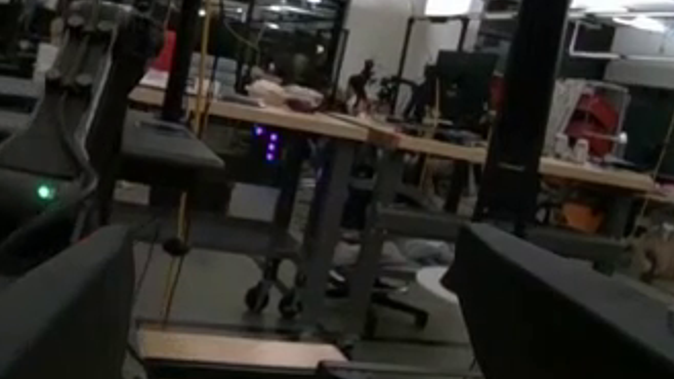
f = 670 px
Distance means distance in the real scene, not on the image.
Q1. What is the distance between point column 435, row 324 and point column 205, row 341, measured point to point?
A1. 2.90 metres

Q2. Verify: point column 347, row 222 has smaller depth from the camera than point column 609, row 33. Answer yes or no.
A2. yes

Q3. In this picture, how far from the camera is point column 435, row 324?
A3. 3.69 metres

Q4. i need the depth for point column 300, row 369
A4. 0.90 metres

